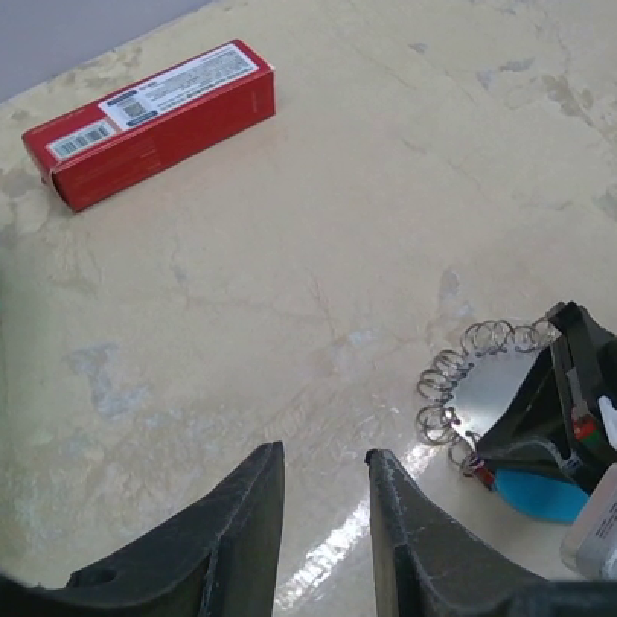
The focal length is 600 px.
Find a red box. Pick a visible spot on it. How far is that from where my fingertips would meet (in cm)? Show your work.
Where the fingertips would meet: at (325, 459), depth ≈ 14.8 cm
Red box: at (102, 147), depth ≈ 40.8 cm
Ahead = object depth − fingertip depth = 40.8 − 14.8 = 26.0 cm
Right of the fingertips ≈ -16.9 cm
Down from the fingertips ≈ -17.3 cm
Straight-line distance = √(ahead² + right² + down²) = √(26.0² + (-16.9)² + (-17.3)²) = 35.5 cm
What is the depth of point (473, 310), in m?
0.418
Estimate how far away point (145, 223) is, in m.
0.430
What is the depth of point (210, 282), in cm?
41.0
